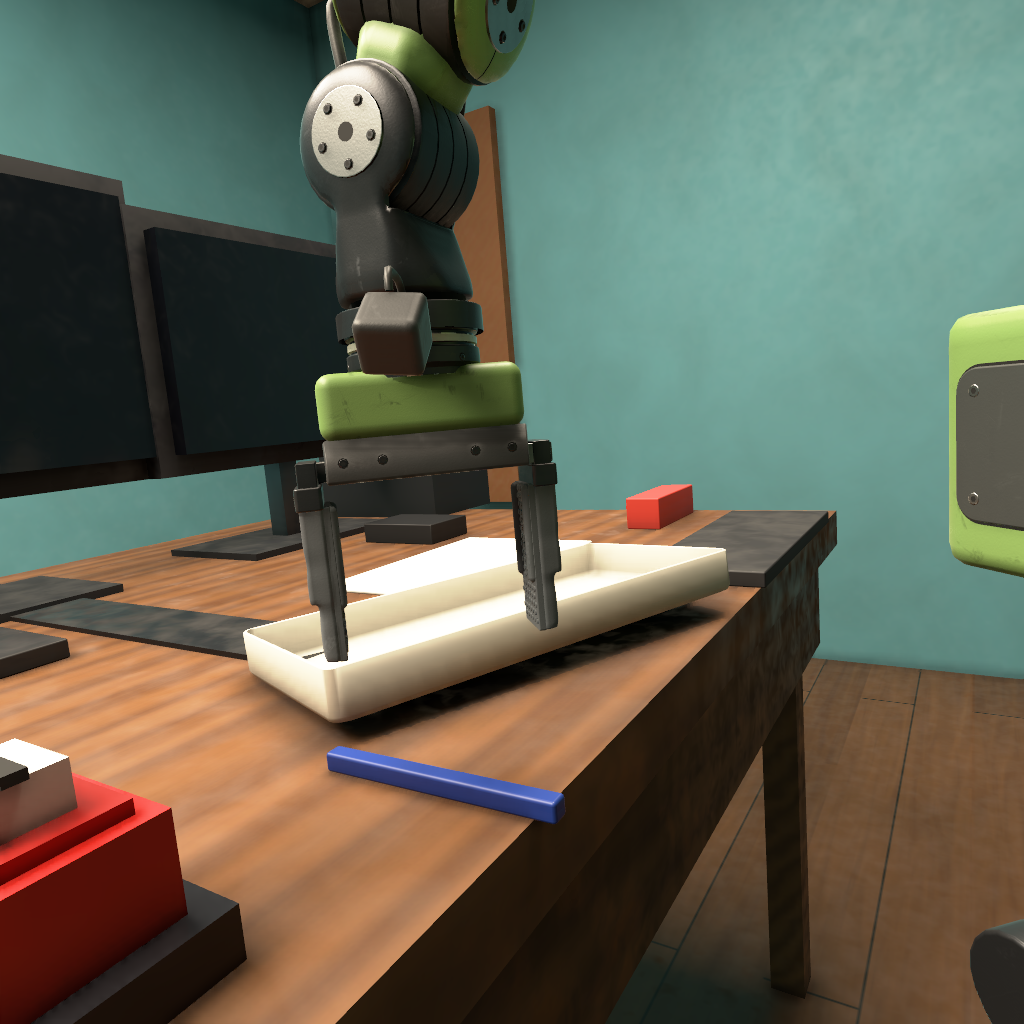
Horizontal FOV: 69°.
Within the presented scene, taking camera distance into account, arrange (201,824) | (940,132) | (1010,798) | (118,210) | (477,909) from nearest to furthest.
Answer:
(477,909) < (201,824) < (118,210) < (1010,798) < (940,132)

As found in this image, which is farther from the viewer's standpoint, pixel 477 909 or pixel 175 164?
pixel 175 164

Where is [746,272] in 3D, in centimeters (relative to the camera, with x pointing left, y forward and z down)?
(-77.2, 244.5, -78.8)

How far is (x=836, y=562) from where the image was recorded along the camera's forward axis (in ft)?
8.018

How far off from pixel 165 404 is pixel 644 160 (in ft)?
6.863

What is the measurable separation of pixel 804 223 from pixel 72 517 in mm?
2502

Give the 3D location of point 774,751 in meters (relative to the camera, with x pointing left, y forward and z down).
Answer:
(-0.387, 1.095, 0.353)

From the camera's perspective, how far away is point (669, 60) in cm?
246.4

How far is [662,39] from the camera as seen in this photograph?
2.464m

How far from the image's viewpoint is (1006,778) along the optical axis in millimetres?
1694

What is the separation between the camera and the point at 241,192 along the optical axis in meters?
2.919

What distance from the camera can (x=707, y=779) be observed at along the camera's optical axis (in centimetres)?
62.9

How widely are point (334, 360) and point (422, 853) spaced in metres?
1.047

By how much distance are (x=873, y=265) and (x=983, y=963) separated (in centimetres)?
233.0

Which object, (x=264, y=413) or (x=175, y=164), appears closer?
(x=264, y=413)

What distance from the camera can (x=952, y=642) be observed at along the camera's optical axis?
7.558 feet

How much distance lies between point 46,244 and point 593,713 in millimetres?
872

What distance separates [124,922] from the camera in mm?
240

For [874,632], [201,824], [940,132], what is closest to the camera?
[201,824]

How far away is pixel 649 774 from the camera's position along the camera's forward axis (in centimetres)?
46.2

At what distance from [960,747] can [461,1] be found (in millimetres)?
2082

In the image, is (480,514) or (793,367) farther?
(793,367)

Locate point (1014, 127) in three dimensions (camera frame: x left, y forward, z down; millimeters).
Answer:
(-1369, 2023, -1047)
